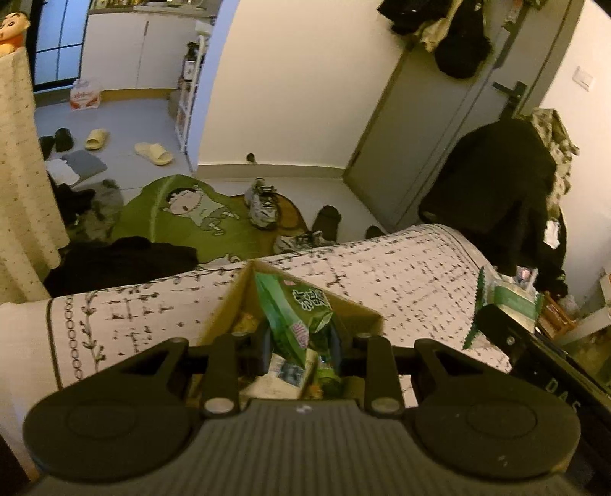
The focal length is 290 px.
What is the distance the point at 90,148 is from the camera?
1.11 metres

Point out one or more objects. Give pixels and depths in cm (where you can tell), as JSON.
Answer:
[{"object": "green snack bag", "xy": [293, 313], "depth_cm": 12.7}, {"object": "open cardboard box", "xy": [244, 301]}, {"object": "patterned bedspread", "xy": [401, 274], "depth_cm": 49.5}, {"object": "green-edged clear packet", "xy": [507, 301]}]

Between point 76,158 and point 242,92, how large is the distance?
2.986 feet

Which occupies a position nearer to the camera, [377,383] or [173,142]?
[377,383]

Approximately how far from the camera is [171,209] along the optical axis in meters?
1.05

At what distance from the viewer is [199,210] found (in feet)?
3.62

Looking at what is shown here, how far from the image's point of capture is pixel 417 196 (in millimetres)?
1329

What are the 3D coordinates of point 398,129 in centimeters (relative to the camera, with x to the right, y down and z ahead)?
(51.1, -66.9, 135.1)

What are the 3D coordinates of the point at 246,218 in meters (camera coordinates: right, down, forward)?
(-0.233, -0.149, 1.161)

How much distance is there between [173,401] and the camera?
0.186 ft

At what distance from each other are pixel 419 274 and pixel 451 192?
1.093ft

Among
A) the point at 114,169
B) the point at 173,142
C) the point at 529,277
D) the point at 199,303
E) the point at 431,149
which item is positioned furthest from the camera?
the point at 173,142

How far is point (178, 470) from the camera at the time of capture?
0.04 metres

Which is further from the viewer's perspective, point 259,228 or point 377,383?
point 259,228

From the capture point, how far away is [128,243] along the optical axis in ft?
2.53

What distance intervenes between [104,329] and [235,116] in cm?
112.3

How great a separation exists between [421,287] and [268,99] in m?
1.06
